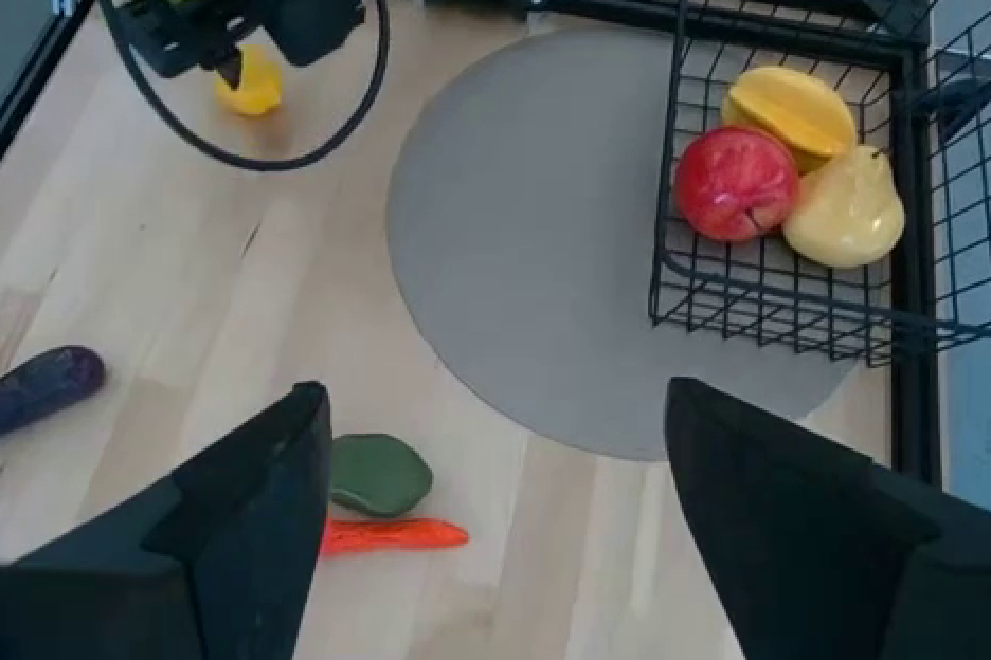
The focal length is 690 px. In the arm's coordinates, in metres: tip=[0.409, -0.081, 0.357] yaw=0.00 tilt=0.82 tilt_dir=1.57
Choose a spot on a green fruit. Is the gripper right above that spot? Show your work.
Green fruit: pixel (380, 468)
Going straight down, the gripper lands at: (452, 588)
Offset right in the image ~ -0.044 m
Offset up in the image ~ 0.065 m
Image right, in the arm's axes = (cos(yaw), sin(yaw)) = (cos(0.00), sin(0.00)) = (1.000, 0.000)
Image up, in the arm's axes = (-sin(yaw), cos(yaw)) = (0.000, 1.000)
Move = offset right * image right + offset up * image up = -0.044 * (1.000, 0.000) + 0.065 * (0.000, 1.000) = (-0.044, 0.065) m
New position = tip + move = (0.409, -0.081) + (-0.044, 0.065) = (0.365, -0.016) m
Distance to move = sqrt((-0.044)**2 + 0.065**2) = 0.078 m
Lined up (within 0.02 m)? 0.078 >= 0.02, so no
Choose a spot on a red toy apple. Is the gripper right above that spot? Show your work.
Red toy apple: pixel (737, 168)
Going straight down, the gripper lands at: (452, 588)
Offset right in the image ~ 0.200 m
Offset up in the image ~ 0.266 m
Image right, in the arm's axes = (cos(yaw), sin(yaw)) = (cos(0.00), sin(0.00)) = (1.000, 0.000)
Image up, in the arm's axes = (-sin(yaw), cos(yaw)) = (0.000, 1.000)
Move = offset right * image right + offset up * image up = 0.200 * (1.000, 0.000) + 0.266 * (0.000, 1.000) = (0.200, 0.266) m
New position = tip + move = (0.409, -0.081) + (0.200, 0.266) = (0.609, 0.185) m
Distance to move = sqrt(0.200**2 + 0.266**2) = 0.333 m
Lined up (within 0.02 m)? 0.333 >= 0.02, so no
